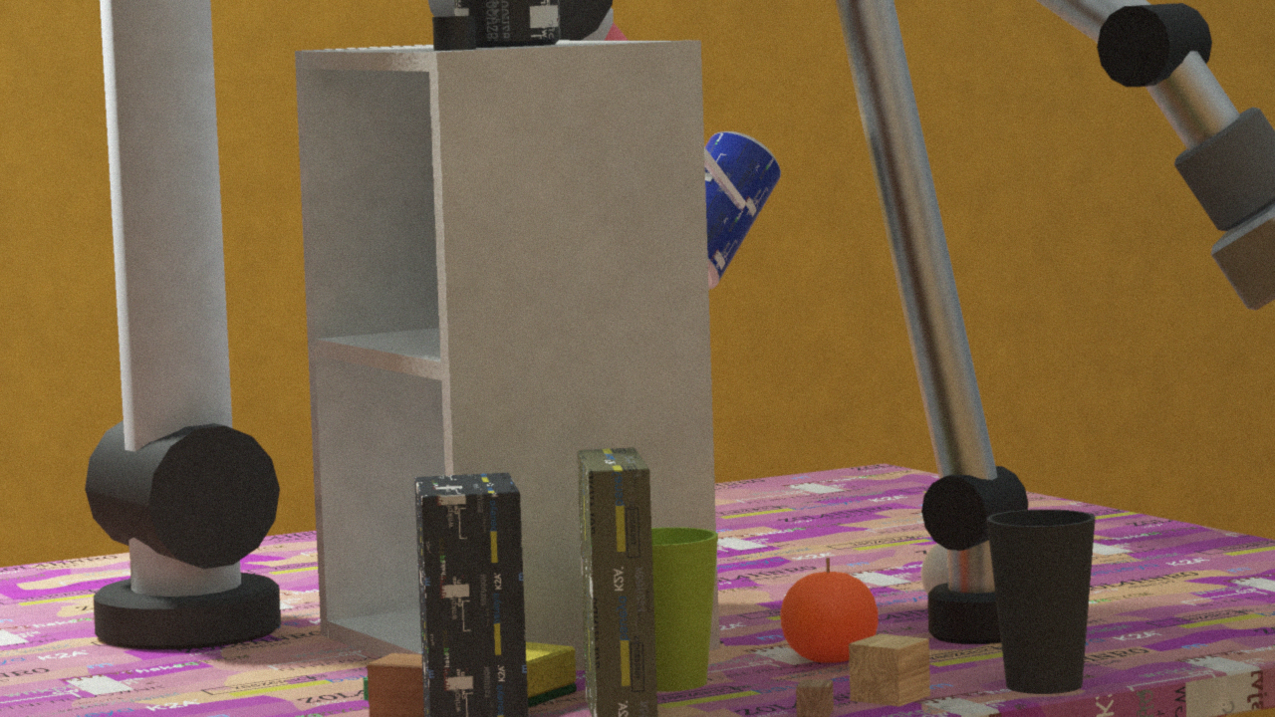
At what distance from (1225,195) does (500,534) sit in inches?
20.72

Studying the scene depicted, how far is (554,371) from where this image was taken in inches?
93.43

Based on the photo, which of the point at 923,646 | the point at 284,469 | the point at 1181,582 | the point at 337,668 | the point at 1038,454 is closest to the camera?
the point at 923,646

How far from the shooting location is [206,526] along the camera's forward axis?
8.285 feet

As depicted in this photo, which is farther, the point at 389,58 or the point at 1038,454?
the point at 1038,454

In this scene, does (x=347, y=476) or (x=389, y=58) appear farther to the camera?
(x=347, y=476)

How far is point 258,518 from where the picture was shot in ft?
8.358

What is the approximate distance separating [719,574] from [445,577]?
25.89 inches

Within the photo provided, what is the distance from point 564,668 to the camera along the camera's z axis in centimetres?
231.4

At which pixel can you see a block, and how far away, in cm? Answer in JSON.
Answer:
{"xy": [814, 698], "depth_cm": 222.1}

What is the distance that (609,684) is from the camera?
219.3 centimetres

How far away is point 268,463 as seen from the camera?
2.548 meters

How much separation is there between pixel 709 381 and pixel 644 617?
0.953 ft

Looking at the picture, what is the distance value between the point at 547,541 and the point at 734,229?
1.587 feet

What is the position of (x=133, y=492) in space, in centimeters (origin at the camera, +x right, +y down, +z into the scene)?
(-36.8, 9.8, 252.2)

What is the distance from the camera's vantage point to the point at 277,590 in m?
2.577

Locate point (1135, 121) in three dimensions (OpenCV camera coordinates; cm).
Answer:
(86.6, -41.2, 600.5)

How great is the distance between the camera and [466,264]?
2333 millimetres

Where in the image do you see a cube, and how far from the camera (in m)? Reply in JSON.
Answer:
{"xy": [890, 669], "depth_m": 2.249}
